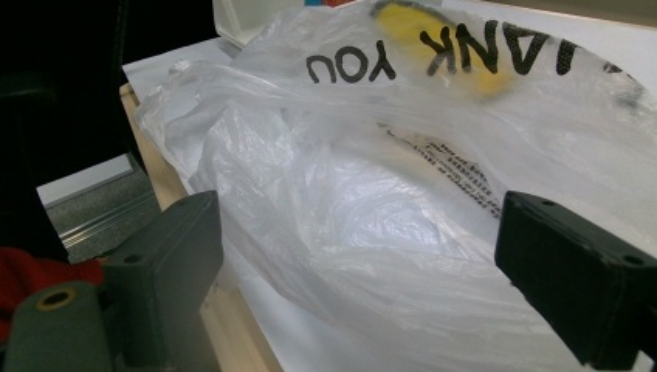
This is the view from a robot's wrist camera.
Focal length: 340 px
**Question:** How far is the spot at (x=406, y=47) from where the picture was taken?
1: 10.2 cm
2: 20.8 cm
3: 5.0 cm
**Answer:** 2

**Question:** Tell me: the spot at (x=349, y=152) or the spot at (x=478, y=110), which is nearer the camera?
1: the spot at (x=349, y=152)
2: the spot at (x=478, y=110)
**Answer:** 2

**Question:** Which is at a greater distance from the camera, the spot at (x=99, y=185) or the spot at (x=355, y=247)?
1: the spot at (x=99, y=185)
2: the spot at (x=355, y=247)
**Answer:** 1

